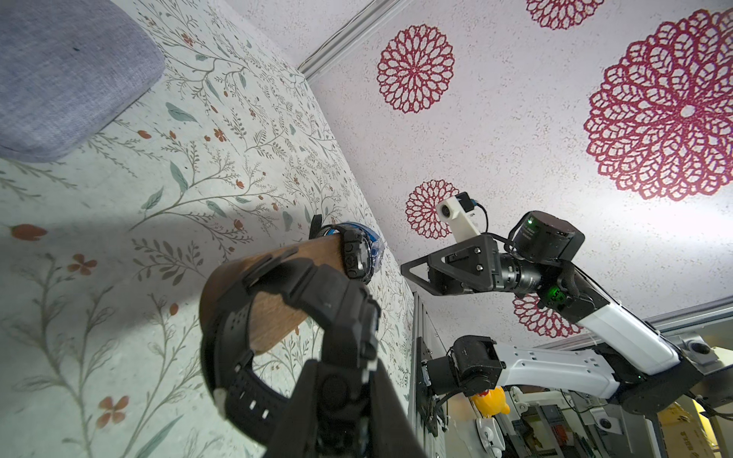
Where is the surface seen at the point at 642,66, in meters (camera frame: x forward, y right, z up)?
(0.607, 0.694, 0.353)

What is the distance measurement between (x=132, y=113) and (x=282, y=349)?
222mm

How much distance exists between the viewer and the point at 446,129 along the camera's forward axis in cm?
74.5

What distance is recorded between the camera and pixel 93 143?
165mm

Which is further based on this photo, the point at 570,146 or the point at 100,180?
the point at 570,146

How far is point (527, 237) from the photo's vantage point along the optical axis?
339 millimetres

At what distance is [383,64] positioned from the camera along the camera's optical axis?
0.749 meters

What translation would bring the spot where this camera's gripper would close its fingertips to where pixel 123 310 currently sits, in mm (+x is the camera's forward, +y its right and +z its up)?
(50, -128, 6)

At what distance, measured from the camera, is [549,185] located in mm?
704

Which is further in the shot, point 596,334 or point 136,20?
point 596,334

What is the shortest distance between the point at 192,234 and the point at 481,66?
79.7 centimetres

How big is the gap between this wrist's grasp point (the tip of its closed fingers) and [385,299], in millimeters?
483

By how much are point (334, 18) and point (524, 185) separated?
0.669 meters

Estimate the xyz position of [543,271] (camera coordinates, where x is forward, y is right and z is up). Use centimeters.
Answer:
(35.7, 27.2, -5.9)

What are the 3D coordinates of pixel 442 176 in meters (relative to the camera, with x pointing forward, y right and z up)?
(0.775, 0.281, 0.142)

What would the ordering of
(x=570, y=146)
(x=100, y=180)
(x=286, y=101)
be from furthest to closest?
(x=570, y=146), (x=286, y=101), (x=100, y=180)

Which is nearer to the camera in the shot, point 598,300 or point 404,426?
point 404,426

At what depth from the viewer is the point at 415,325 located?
2.249ft

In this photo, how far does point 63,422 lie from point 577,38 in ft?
3.267

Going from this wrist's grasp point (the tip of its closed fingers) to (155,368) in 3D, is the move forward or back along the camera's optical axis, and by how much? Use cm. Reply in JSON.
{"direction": "forward", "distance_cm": 5.2}

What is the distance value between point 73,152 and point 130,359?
0.395 ft

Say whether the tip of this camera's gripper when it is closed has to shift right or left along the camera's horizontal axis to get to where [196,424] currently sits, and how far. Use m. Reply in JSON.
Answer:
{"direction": "left", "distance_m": 0.091}

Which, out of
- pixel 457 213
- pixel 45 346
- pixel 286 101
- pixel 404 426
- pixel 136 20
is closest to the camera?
pixel 404 426

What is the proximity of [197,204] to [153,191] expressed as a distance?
0.033 metres

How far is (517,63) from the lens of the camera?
66.7 cm

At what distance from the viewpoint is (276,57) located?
550 millimetres

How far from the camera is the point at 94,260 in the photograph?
0.143 m
